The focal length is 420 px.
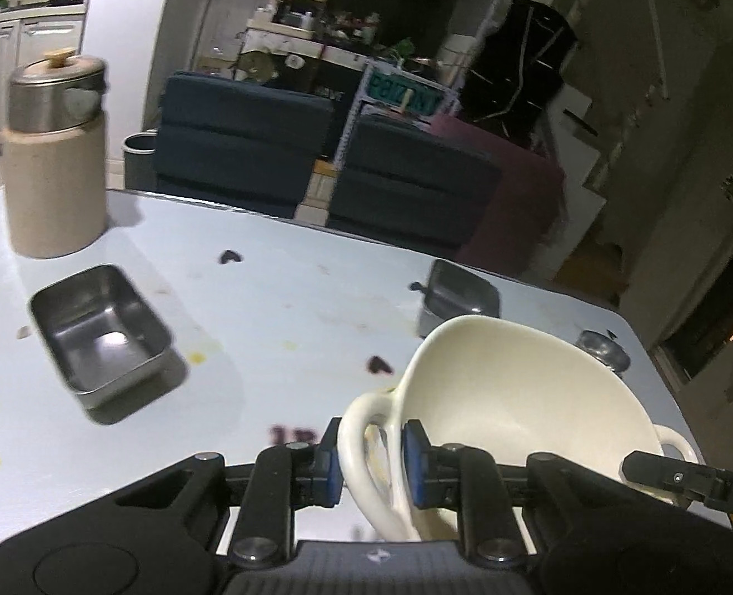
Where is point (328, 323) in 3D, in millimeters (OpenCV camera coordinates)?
(-44, 29, 470)

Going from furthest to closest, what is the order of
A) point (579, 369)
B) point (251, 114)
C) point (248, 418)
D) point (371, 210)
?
1. point (371, 210)
2. point (251, 114)
3. point (248, 418)
4. point (579, 369)

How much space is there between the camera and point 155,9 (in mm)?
1383

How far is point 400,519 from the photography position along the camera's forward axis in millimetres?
111

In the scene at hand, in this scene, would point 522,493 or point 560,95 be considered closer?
point 522,493

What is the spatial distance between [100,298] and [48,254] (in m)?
0.12

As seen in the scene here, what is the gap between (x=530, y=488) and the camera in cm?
8.5

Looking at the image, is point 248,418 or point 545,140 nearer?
point 248,418

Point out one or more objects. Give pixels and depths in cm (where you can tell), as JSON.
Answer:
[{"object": "pale blue table", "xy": [279, 315], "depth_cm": 45.1}, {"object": "steel lid", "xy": [50, 101]}, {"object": "cream two-handled bowl", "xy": [518, 404], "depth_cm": 20.7}, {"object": "rectangular steel tray", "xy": [101, 337], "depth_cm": 34.1}]

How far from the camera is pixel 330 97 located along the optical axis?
1.85 meters

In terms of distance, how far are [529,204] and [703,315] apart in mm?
1444

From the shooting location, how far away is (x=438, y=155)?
2.964 feet

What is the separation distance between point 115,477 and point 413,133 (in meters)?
0.85

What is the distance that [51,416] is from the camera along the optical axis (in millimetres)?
263

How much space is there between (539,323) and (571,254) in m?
2.21

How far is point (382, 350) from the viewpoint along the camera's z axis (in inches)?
18.30

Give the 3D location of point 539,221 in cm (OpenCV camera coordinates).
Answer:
(98.6, -44.8, 220.8)

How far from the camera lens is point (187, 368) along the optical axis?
0.36 meters
